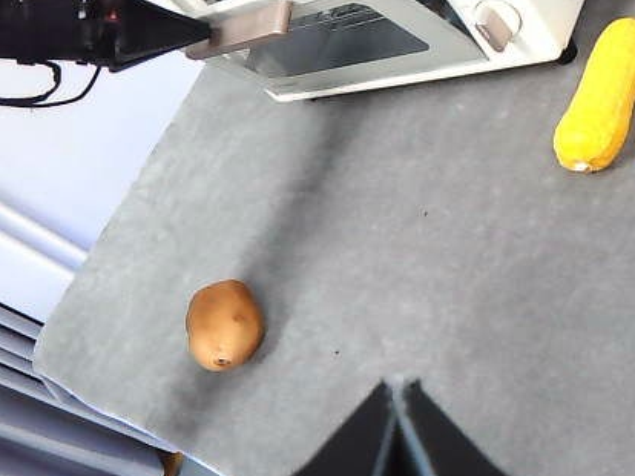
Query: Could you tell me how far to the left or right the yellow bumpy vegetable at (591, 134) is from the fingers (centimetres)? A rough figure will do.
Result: right 13 centimetres
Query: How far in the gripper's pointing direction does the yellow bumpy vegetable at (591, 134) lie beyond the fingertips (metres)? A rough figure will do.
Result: 0.34 metres
